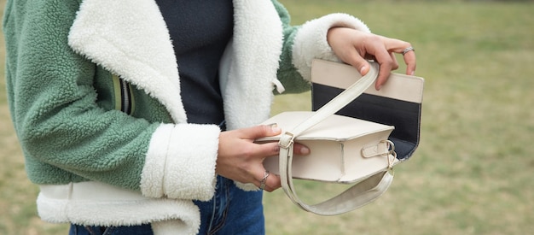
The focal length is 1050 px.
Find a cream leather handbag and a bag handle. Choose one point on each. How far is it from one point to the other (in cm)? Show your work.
Cream leather handbag: at (347, 135), depth ≈ 163.6 cm
Bag handle: at (355, 190), depth ≈ 177.1 cm
Difference across the image ≈ 9.9 cm
Depth difference = 177.1 - 163.6 = 13.5 cm
Total distance = √(difference across the image² + depth difference²) = √(9.9² + 13.5²) = 16.7 cm
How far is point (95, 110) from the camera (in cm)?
163.9
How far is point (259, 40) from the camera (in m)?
1.88
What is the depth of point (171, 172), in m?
1.66
